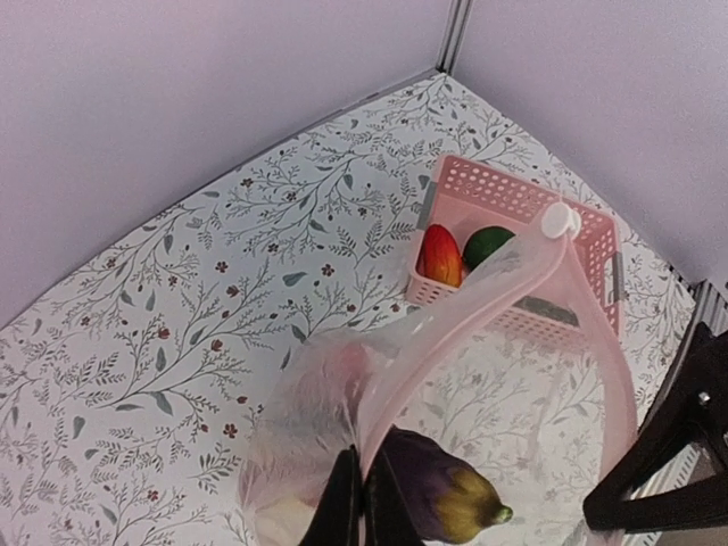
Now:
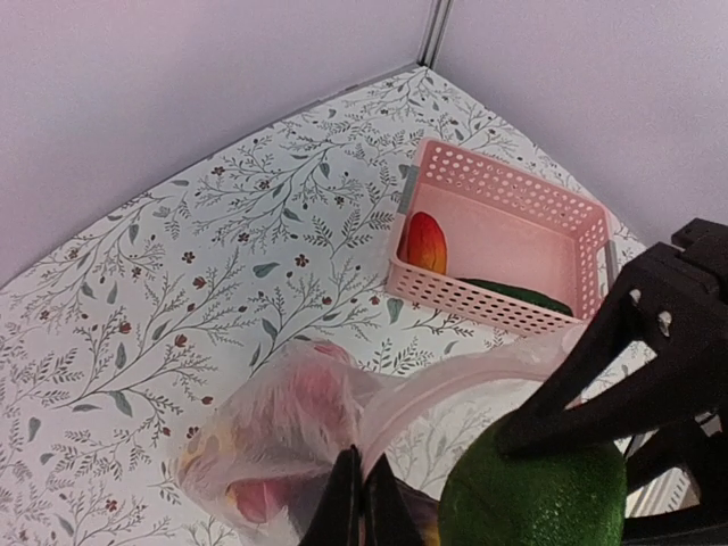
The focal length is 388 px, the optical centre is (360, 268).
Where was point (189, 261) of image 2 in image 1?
[222, 270]
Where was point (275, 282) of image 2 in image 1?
[304, 291]
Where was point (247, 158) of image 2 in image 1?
[274, 170]
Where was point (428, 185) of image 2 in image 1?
[446, 196]
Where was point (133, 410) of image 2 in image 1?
[173, 409]
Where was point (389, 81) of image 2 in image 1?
[409, 89]
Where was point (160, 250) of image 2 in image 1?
[195, 260]
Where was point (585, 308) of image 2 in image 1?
[591, 315]
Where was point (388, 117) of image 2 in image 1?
[408, 127]
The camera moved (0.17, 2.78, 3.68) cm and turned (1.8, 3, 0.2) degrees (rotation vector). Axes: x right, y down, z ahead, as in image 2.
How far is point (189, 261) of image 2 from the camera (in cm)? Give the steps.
Match in image 1: (222, 270)
Lens distortion: too large to triangulate
Depth by eye ≈ 44.4 cm
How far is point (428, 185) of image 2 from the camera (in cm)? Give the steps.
Match in image 1: (446, 196)
Lens distortion: small
Without the rotation = (446, 196) rotated by (-1.8, -3, -0.2) degrees = (424, 209)
Disparity in y = 209 - 185 = 24 px
Pixels from centre = 209 - 268 = -59 px
Depth = (focal length · move down - pixels from centre · move ahead) / disparity = (388 · 2.78 - (-59) · 3.68) / 24 = (1078.64 - (-217.12)) / 24 = 1295.76 / 24 = 54.0 cm
